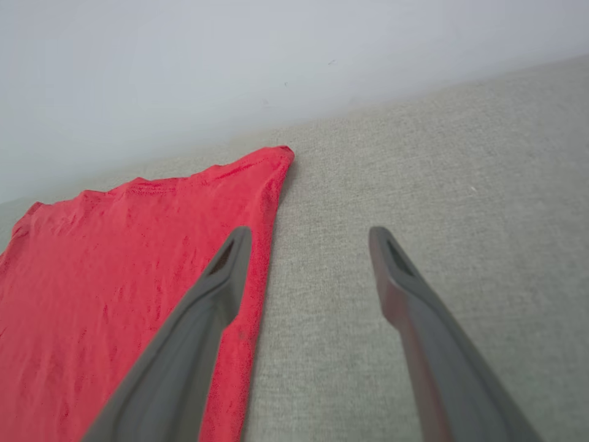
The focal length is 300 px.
Question: Camera-to-point [133, 334] range? Reply in plain English.
Answer: The depth is 20.3 centimeters.

Question: Please report the distance between the lens and point [392, 266]. Reply in plain English.
Answer: Point [392, 266] sits about 8.7 centimeters away.

Question: Give me the difference in range between point [37, 179] and point [5, 271], the first being farther. Reply in plain English.
Answer: About 29.9 centimeters.

Question: Is point [76, 301] nearer to the camera than point [418, 298], or the other way round? Reply in plain English.
Answer: It looks like point [418, 298] is nearer.

Question: camera to point [257, 354] distance pls
Reply in plain English.
Answer: 16.9 centimeters or so.

